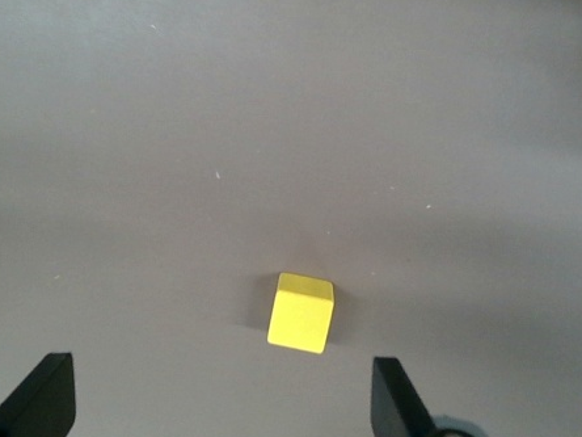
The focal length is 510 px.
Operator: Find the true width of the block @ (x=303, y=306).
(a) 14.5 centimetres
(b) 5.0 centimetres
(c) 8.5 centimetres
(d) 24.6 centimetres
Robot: (b)
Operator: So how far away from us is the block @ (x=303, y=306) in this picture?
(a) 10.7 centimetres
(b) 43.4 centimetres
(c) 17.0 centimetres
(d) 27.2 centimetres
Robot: (b)
